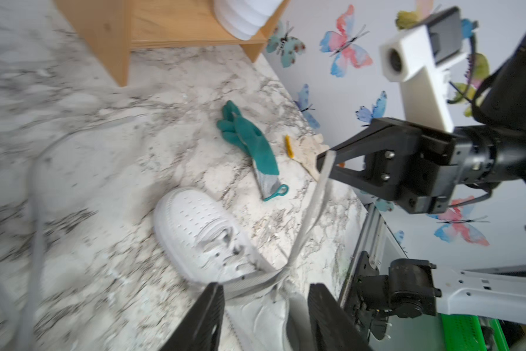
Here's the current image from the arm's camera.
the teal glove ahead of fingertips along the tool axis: 309 mm
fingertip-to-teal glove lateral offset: Left: 29 mm
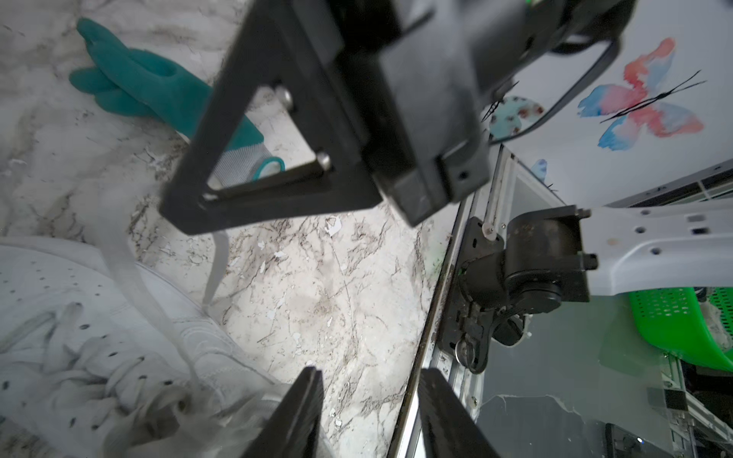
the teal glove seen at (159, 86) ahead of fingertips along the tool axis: 202 mm
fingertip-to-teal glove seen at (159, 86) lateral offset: Left: 192 mm
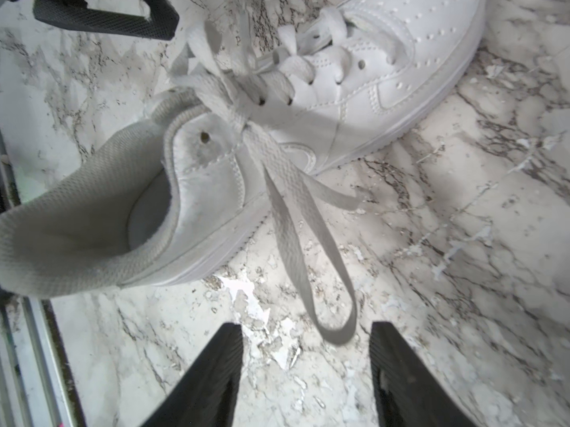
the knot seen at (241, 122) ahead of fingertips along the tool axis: 40 mm
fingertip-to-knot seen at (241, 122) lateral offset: Left: 23 mm
